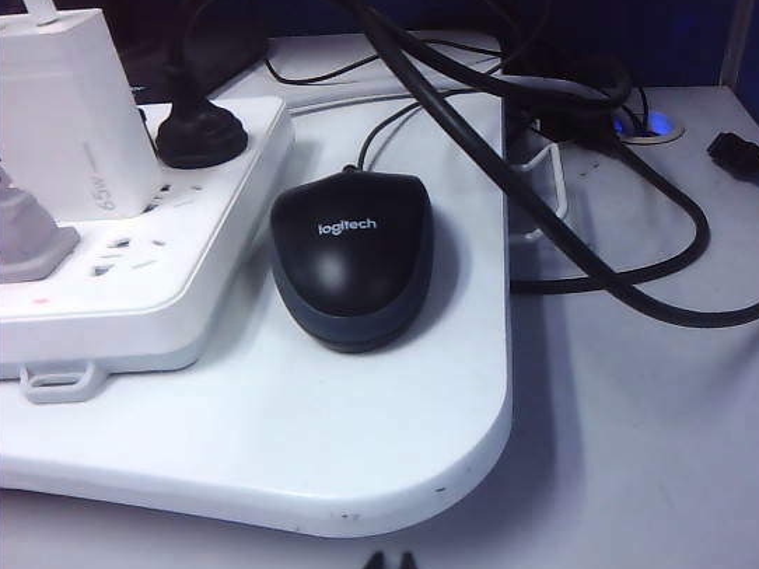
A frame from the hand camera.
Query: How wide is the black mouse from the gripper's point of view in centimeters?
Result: about 5.6 cm
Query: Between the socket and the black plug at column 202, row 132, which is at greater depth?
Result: the black plug
